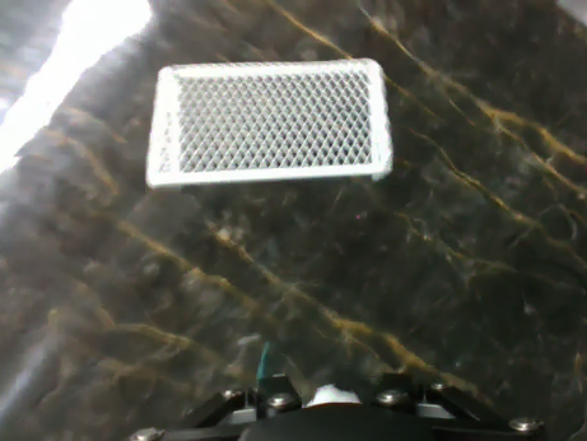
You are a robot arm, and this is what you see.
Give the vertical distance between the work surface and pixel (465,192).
0.0 inches
